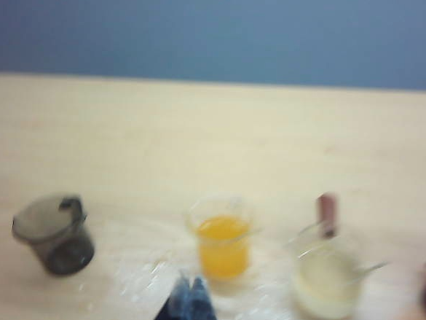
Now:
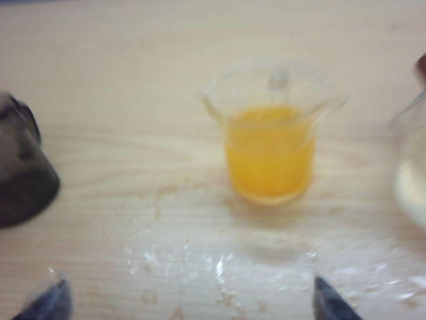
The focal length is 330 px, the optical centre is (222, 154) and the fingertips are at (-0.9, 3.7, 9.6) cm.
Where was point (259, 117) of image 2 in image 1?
[215, 231]
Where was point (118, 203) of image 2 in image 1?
[130, 267]
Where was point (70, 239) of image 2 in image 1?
[101, 288]
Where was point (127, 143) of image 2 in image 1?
[138, 223]
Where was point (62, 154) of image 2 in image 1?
[94, 226]
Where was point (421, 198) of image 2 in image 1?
[302, 288]
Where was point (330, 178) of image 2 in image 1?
[259, 265]
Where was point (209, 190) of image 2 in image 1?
[187, 264]
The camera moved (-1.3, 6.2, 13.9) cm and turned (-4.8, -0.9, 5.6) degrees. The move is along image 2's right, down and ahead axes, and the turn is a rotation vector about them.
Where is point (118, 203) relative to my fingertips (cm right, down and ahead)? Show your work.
Match in image 1: (130, 267)
Lens distortion: small
Corrected for the turn = (130, 267) rotated by (4.8, 0.9, -5.6) degrees = (148, 244)
Shift in y = 244 − 203 = 41 px
Pixels from centre = 244 − 154 = 90 px
Depth = (focal length × move down − pixels from centre × move ahead) ÷ shift = (330 × 6.2 − 90 × 13.9) ÷ 41 = (2046 − 1251) ÷ 41 = 795 ÷ 41 = 19.4 cm
Right of the camera = (x − centre x) × depth ÷ focal length = (118 − 222) × 19.4 ÷ 330 = -6.1 cm
Down from the camera = (y − centre y) × depth ÷ focal length = (203 − 154) × 19.4 ÷ 330 = 2.9 cm
Offset = (right, down, depth) − fingertips = (-6.1, 2.9, 19.4) − (-0.9, 3.7, 9.6) = (-5.2, -0.8, 9.8) cm
Would closing now pinch that exact spot? no
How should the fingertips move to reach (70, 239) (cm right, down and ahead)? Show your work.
Match in image 1: (101, 288)
Lens distortion: small
Corrected for the turn = (101, 288) rotated by (4.8, 0.9, -5.6) degrees = (122, 267)
Shift in x = 122 − 70 = 52 px
Pixels from centre = 122 − 222 = -100 px
Depth = (focal length × move right − pixels from centre × move ahead) ÷ shift = (330 × (-1.3) − (-100) × 13.9) ÷ 52 = (-429 − (-1390)) ÷ 52 = 961 ÷ 52 = 18.5 cm
Right of the camera = (x − centre x) × depth ÷ focal length = (70 − 222) × 18.5 ÷ 330 = -8.5 cm
Down from the camera = (y − centre y) × depth ÷ focal length = (239 − 154) × 18.5 ÷ 330 = 4.8 cm
Offset = (right, down, depth) − fingertips = (-8.5, 4.8, 18.5) − (-0.9, 3.7, 9.6) = (-7.6, 1.1, 8.9) cm
Would closing now pinch that exact spot? no
